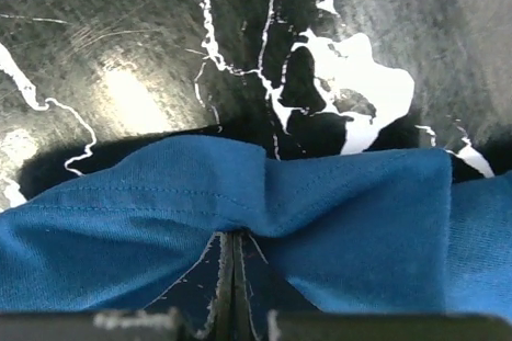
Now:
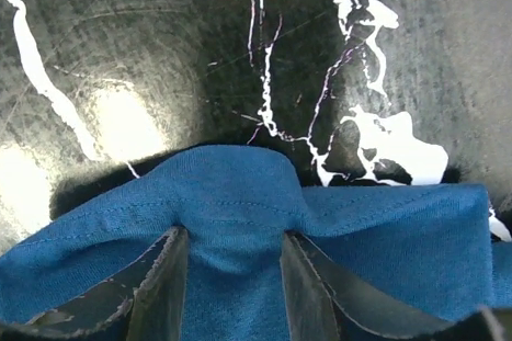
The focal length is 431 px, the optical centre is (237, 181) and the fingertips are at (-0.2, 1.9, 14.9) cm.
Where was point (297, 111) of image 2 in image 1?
[244, 40]
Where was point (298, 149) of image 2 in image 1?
[250, 83]
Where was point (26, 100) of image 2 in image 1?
out of view
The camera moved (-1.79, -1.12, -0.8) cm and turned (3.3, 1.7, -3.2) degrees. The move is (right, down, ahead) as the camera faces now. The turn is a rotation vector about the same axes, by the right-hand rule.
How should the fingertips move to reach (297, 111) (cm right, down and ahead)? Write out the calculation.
Same point in image 1: (244, 40)
Lens distortion: small
Without the rotation = (244, 40) rotated by (-3.3, -1.7, 3.2) degrees = (238, 67)
Shift in x = 238 − 297 = -59 px
Pixels from centre = 238 − 237 = 1 px
Depth = (focal length × move right − pixels from centre × move ahead) / shift = (431 × (-1.79) − 1 × (-0.8)) / (-59) = (-771.49 − (-0.8)) / (-59) = -770.69 / (-59) = 13.1 cm
Right of the camera = (x − centre x) × depth / focal length = (297 − 237) × 13.1 / 431 = 1.8 cm
Down from the camera = (y − centre y) × depth / focal length = (111 − 181) × 13.1 / 431 = -2.1 cm
Offset = (right, down, depth) − fingertips = (1.8, -2.1, 13.1) − (-0.2, 1.9, 14.9) = (2.0, -4.0, -1.8) cm
If I closed now, would that point be between the fingertips? no
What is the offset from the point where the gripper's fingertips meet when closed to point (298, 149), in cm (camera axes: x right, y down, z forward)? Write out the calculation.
Same point in image 1: (250, 83)
Lens distortion: small
Without the rotation = (250, 83) rotated by (-3.3, -1.7, 3.2) degrees = (242, 109)
Shift in x = 242 − 298 = -56 px
Pixels from centre = 242 − 237 = 5 px
Depth = (focal length × move right − pixels from centre × move ahead) / shift = (431 × (-1.79) − 5 × (-0.8)) / (-56) = (-771.49 − (-4)) / (-56) = -767.49 / (-56) = 13.7 cm
Right of the camera = (x − centre x) × depth / focal length = (298 − 237) × 13.7 / 431 = 1.9 cm
Down from the camera = (y − centre y) × depth / focal length = (149 − 181) × 13.7 / 431 = -1.0 cm
Offset = (right, down, depth) − fingertips = (1.9, -1.0, 13.7) − (-0.2, 1.9, 14.9) = (2.1, -2.9, -1.2) cm
If I closed now, would that point be between the fingertips? no
